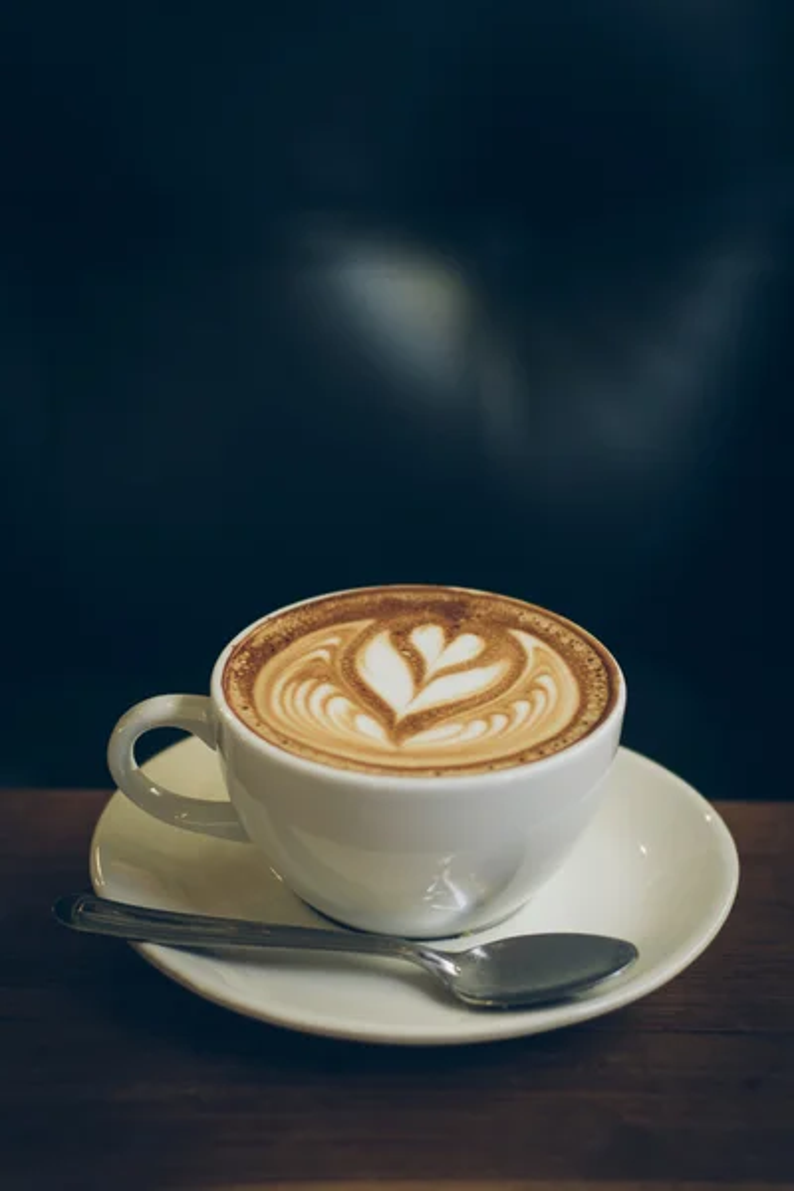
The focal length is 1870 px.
* **the white ceramic coffee cup span:** 4.3 inches
* **the spoon handle at (207, 929) overall length:** 3.4 inches
* **length of the cup rim:** 3.6 inches
* **estimated depth of the cup rim:** 16.6 inches
